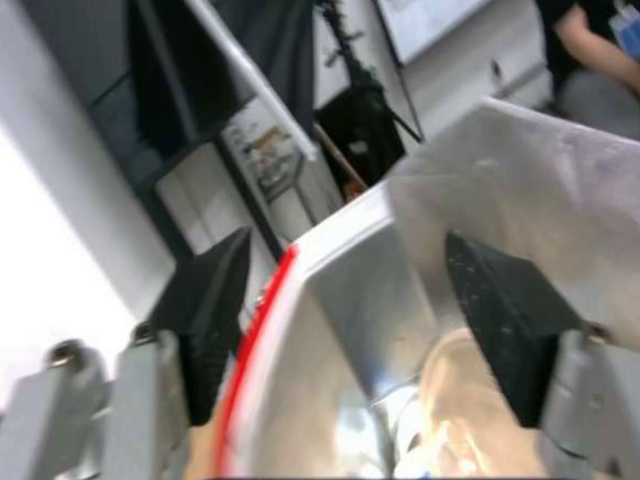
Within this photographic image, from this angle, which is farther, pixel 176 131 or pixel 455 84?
pixel 455 84

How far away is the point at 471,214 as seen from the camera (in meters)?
0.34

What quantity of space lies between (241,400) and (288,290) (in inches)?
3.85

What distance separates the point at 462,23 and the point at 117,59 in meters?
2.39

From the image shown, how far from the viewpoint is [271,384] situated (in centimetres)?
25.1

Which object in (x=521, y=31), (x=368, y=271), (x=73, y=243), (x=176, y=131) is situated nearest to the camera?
(x=368, y=271)

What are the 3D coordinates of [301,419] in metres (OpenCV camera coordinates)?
(-0.016, 0.110, 0.287)

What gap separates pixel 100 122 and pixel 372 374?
776mm

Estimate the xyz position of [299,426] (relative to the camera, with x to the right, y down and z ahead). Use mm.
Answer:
(-17, 113, 284)

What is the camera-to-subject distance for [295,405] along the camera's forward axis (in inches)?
11.14

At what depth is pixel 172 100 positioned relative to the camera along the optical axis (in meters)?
0.93

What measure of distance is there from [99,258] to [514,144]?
840 mm

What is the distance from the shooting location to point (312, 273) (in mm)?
334

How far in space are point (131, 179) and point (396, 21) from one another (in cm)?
215.0

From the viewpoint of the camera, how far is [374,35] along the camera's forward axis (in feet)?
8.25

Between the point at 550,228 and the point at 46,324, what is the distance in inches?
38.88

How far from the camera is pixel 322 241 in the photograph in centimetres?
34.8

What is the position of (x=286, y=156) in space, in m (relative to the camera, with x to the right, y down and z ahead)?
(-0.192, -0.353, 2.000)

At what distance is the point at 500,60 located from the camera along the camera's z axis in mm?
2610

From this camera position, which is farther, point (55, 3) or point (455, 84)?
point (455, 84)

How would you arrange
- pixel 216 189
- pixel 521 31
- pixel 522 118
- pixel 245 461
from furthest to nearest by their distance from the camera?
pixel 521 31 → pixel 216 189 → pixel 522 118 → pixel 245 461

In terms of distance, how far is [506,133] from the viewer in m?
0.29

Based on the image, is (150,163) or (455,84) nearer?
(150,163)
